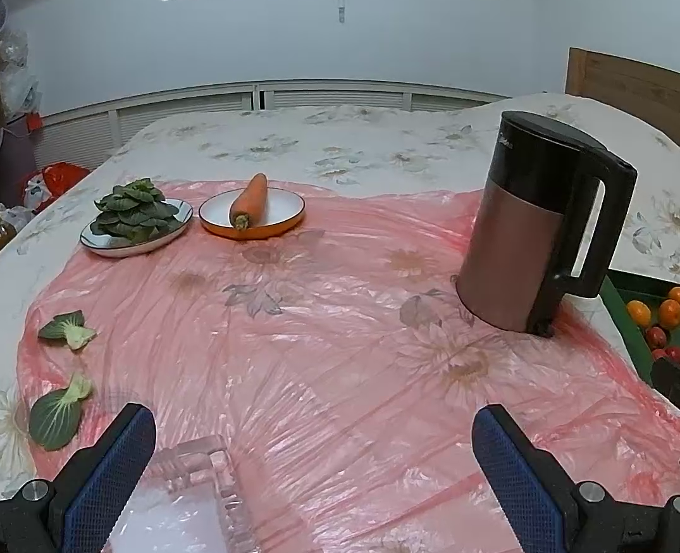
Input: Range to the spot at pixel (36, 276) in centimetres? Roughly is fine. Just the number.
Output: 45
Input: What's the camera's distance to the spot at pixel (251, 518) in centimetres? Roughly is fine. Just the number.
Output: 22
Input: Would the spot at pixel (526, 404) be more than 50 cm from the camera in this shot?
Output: no
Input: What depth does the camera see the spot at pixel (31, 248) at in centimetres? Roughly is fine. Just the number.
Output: 52
